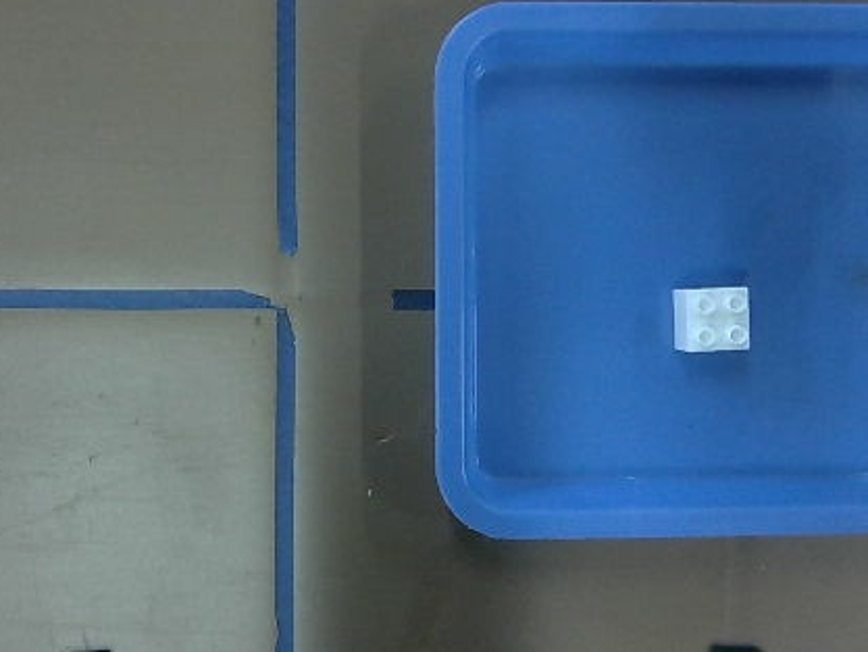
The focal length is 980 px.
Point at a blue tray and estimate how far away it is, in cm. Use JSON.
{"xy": [637, 151], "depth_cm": 49.7}
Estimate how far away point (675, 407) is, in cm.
51.4
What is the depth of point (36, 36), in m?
0.482
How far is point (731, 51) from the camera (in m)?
0.491
